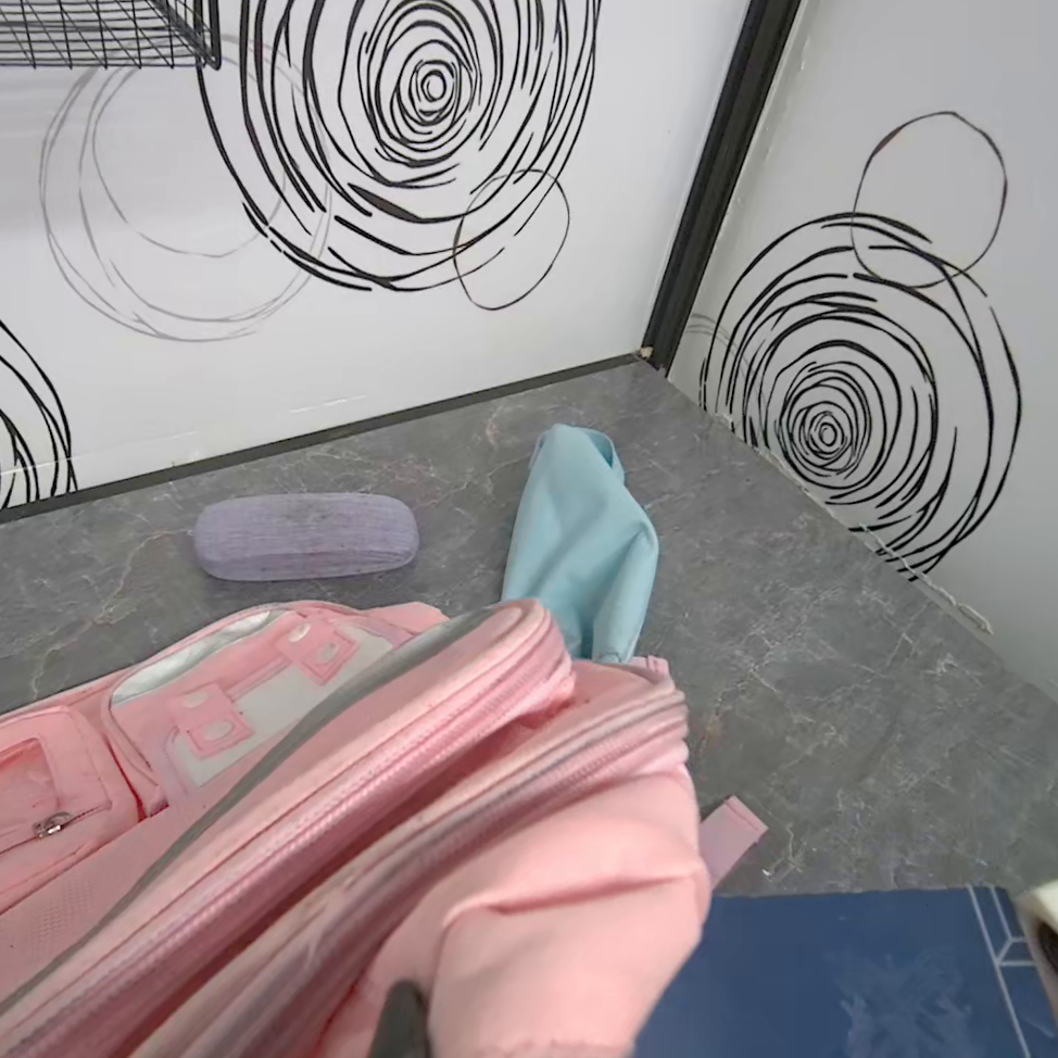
Compared with the bag near x=276, y=871, the light-blue pouch sits to the right in the photo.
toward the bag near x=276, y=871, the camera-relative depth direction for the purple case near x=276, y=537: closer
If the light-blue pouch were picked up and set down at the purple case near x=276, y=537, it would have traveled across the image to the left.
The bag near x=276, y=871 is the target; the vertical direction the purple case near x=276, y=537 needs to travel in the image is down.
